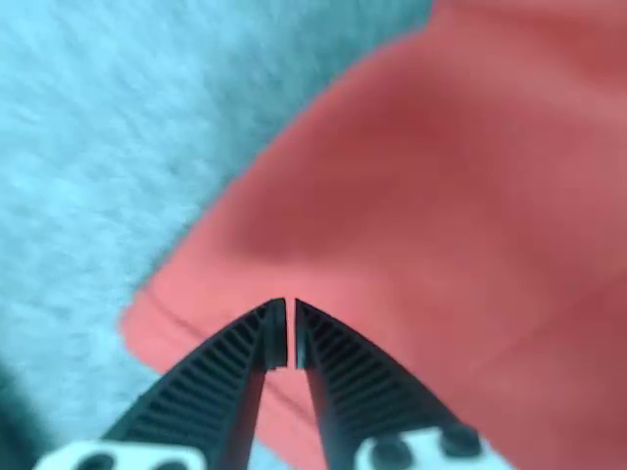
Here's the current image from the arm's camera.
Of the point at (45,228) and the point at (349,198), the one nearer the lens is the point at (349,198).
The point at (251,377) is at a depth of 4.0 inches.
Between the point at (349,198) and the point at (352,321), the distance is 1.7 inches.
